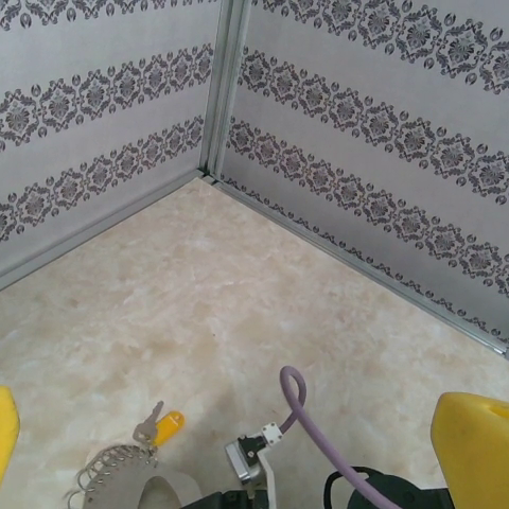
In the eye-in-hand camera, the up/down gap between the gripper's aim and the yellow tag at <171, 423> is 30.1 cm down.
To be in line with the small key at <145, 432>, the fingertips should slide 8.8 cm to the left.
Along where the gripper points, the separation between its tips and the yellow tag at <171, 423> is 26.9 cm.
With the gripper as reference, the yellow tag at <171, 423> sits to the left.
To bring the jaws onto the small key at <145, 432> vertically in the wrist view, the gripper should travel 30.6 cm down.
